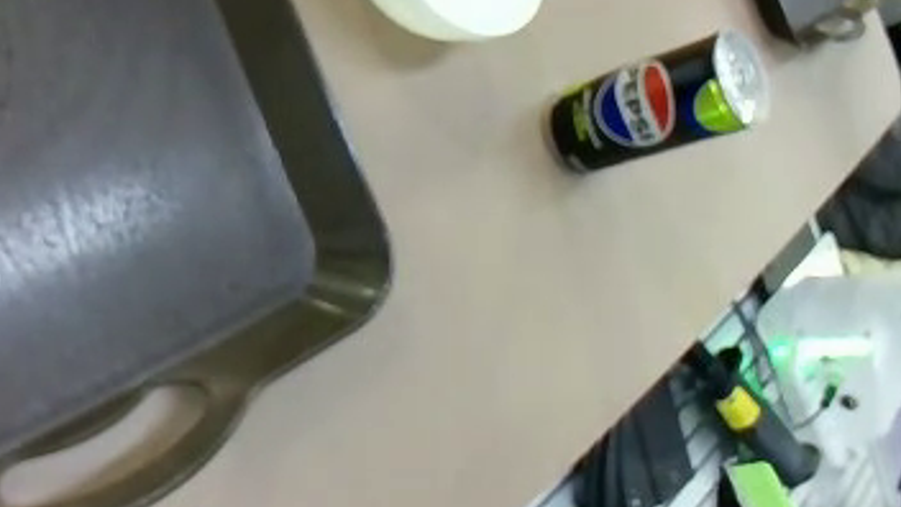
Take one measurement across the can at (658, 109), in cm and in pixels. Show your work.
Actual size: about 4.5 cm
Opposite edges: (642, 62), (672, 147)
Size in the image = sqrt((672 - 642)^2 + (147 - 62)^2) = 90 px
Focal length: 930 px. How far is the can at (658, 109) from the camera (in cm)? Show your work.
Depth = focal length * actual size / size in the image = 930 * 4.5 / 90 = 46.5 cm
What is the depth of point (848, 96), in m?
0.826
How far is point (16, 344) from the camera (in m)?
0.295
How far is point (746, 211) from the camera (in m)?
0.627
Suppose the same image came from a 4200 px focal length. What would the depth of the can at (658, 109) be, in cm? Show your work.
Depth = focal length * actual size / size in the image = 4200 * 4.5 / 90 = 210.0 cm
